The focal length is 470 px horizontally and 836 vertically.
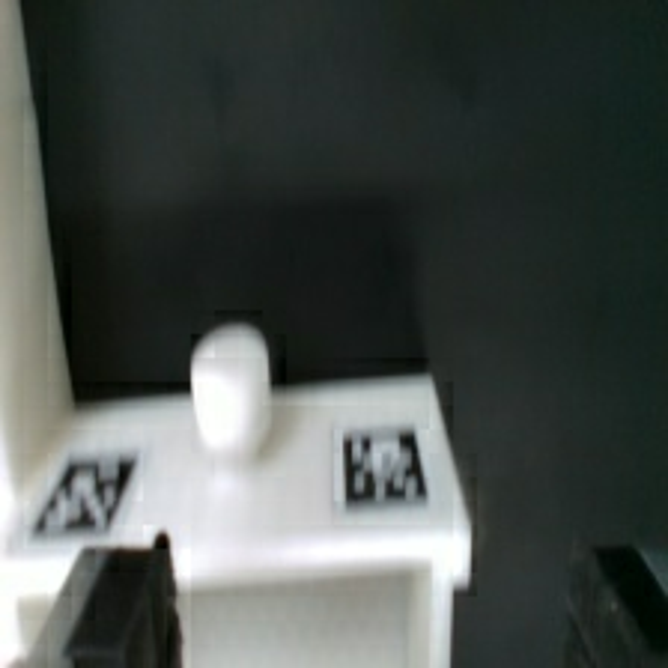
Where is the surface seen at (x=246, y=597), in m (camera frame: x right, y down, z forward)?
(-0.032, 0.053, 0.164)

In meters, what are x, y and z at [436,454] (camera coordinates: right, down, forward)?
(0.025, 0.018, 0.121)

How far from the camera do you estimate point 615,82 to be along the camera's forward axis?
5.14 inches

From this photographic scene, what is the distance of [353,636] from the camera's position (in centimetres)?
16.9

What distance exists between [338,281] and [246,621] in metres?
0.078

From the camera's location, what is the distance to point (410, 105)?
131 millimetres

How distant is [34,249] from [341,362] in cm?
8.8

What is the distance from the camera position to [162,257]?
139 millimetres

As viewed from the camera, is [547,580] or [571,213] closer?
[571,213]

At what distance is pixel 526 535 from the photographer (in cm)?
16.2

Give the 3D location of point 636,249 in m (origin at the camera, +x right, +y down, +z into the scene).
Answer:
(0.089, -0.013, 0.141)

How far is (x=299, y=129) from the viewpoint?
132 mm

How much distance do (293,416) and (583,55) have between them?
0.098 metres

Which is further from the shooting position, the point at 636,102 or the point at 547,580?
the point at 547,580

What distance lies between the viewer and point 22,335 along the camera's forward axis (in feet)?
0.410

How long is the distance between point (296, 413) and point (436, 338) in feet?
0.149

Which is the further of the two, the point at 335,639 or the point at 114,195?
the point at 335,639

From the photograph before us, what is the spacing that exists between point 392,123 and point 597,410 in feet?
0.280

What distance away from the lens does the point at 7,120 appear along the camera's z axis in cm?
11.8

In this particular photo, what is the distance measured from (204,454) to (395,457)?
0.051m

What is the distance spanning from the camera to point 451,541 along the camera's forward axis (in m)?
0.105
